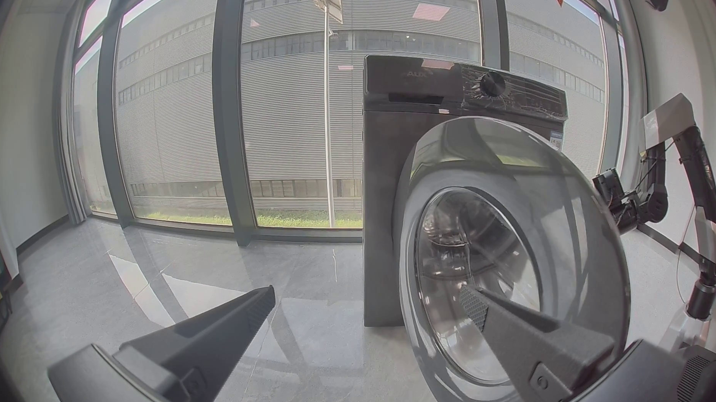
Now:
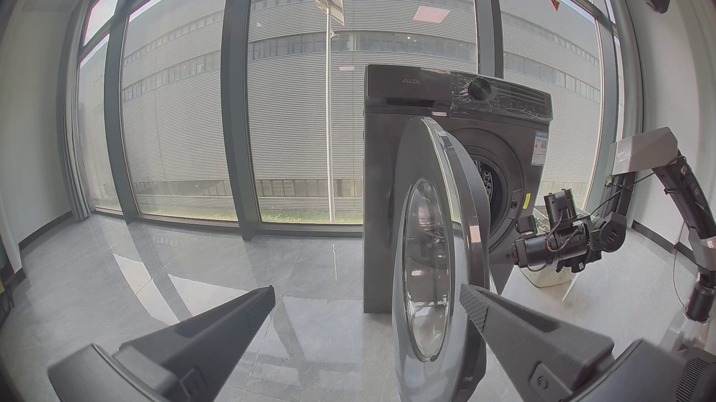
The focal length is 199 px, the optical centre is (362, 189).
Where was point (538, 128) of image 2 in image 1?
[553, 128]
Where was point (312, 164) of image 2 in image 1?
[311, 164]
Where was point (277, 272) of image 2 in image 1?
[273, 280]
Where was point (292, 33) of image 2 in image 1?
[288, 29]
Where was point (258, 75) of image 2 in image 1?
[252, 74]
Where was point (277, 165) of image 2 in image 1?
[275, 165]
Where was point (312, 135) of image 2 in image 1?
[310, 135]
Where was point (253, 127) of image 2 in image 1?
[249, 129]
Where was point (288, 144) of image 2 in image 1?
[284, 145]
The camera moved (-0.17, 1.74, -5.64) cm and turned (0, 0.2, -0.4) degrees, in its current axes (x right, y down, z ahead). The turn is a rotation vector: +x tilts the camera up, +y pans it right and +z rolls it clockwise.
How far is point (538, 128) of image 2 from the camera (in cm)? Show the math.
In image 1: (553, 128)
Lens distortion: too large to triangulate
Estimated depth ≈ 46.6 cm
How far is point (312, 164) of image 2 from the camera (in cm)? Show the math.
In image 1: (311, 164)
Lens distortion: small
Without the rotation = (311, 164) rotated by (0, -0.2, 0.4) degrees = (310, 164)
Shift in x = 310 - 312 = -2 px, too small to triangulate
Estimated depth ≈ 116.7 cm
